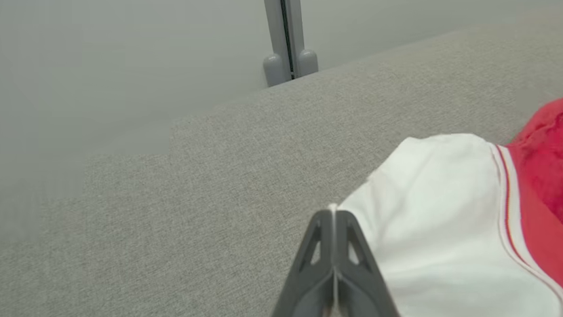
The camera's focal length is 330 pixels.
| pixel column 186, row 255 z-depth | 22.9 cm |
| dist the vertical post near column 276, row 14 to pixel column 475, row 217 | 58.8 cm |
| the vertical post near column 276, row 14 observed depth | 64.4 cm |
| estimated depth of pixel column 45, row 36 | 55.3 cm |
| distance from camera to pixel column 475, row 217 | 14.2 cm |
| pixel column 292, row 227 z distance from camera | 22.8 cm |
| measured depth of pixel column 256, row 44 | 66.6 cm |
